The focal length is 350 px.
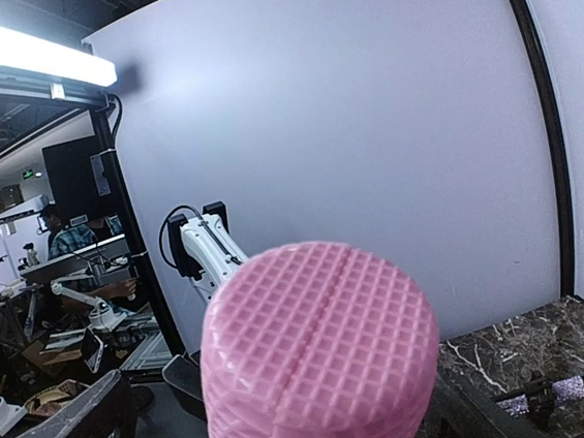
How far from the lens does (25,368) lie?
2.446 m

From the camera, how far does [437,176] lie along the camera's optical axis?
2.332 ft

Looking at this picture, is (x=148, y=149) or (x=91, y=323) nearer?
(x=148, y=149)

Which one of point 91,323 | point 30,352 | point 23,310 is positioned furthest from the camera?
point 23,310

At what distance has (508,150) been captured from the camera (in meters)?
0.685

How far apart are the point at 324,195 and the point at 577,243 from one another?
642 mm

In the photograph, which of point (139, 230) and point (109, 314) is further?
point (109, 314)

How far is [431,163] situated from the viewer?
70.6cm

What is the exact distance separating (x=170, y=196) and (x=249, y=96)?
0.284m

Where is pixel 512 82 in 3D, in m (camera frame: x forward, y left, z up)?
(0.652, -0.498, 0.305)

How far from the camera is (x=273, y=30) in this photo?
2.206 ft

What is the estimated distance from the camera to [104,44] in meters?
0.698

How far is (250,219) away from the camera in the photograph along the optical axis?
0.761m

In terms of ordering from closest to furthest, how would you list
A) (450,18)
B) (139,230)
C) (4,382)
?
(450,18) < (139,230) < (4,382)

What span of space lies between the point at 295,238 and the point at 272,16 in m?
0.482

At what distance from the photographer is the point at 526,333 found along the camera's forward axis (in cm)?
63.0

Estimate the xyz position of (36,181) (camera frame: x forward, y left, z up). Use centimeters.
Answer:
(411.9, 363.1, 53.0)

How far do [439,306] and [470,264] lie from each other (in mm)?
120

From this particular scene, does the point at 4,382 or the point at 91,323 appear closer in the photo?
the point at 91,323

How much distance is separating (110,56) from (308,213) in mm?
599

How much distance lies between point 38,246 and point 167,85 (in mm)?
3834

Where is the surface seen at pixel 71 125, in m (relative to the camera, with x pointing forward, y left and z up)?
(3.635, 2.674, 1.138)

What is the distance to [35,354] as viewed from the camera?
7.911 feet
